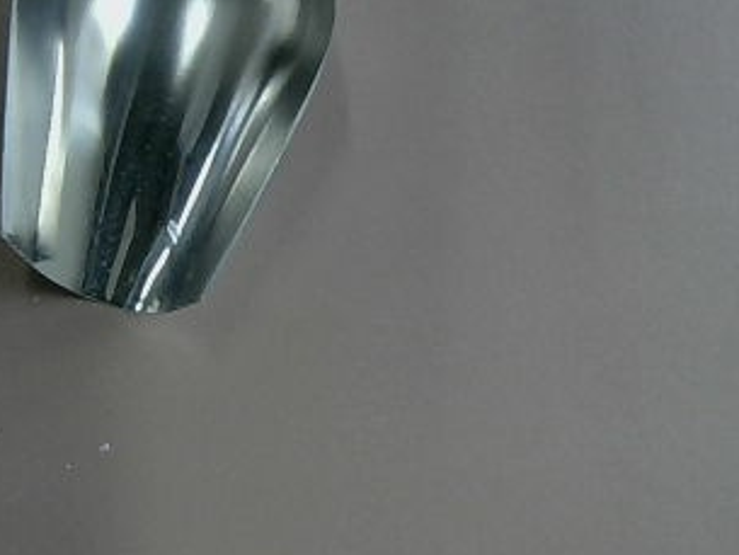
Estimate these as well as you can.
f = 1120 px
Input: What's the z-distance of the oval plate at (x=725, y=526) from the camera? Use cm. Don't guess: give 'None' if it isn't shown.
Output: None
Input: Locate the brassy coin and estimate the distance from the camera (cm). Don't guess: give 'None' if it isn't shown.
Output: None
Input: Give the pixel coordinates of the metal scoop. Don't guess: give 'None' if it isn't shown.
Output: (x=168, y=90)
